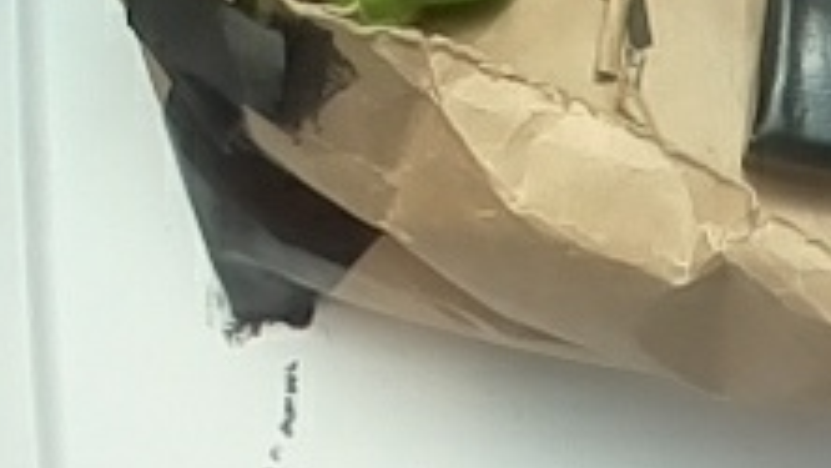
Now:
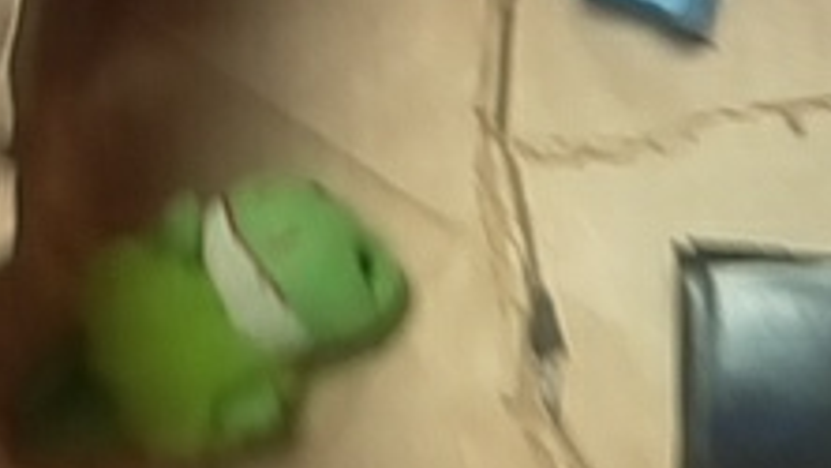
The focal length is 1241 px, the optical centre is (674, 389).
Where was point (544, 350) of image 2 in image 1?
[634, 35]
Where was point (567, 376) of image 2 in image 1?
[650, 60]
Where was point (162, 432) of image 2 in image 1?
hidden
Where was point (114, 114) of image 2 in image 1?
out of view
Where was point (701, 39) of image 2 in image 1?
out of view
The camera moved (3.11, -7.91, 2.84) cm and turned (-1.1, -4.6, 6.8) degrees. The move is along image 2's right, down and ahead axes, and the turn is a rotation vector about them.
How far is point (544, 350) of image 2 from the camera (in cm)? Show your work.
Same point in image 1: (634, 35)
Lens distortion: small
With the camera's turn undone = (634, 35) rotated by (1.1, 4.6, -6.8) degrees = (690, 11)
Disparity in y = 11 - 350 = -339 px
Pixels from centre = 11 - 389 = -378 px
Depth = (focal length * move down - pixels from centre * move ahead) / disparity = (1241 * (-7.91) - (-378) * 2.84) / (-339) = (-9816.31 - (-1073.52)) / (-339) = -8742.79 / (-339) = 25.8 cm
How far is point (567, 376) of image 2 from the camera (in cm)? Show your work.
Same point in image 1: (650, 60)
Lens distortion: small
With the camera's turn undone = (650, 60) rotated by (1.1, 4.6, -6.8) degrees = (709, 34)
Disparity in y = 34 - 376 = -342 px
Pixels from centre = 34 - 389 = -355 px
Depth = (focal length * move down - pixels from centre * move ahead) / disparity = (1241 * (-7.91) - (-355) * 2.84) / (-342) = (-9816.31 - (-1008.2)) / (-342) = -8808.11 / (-342) = 25.8 cm
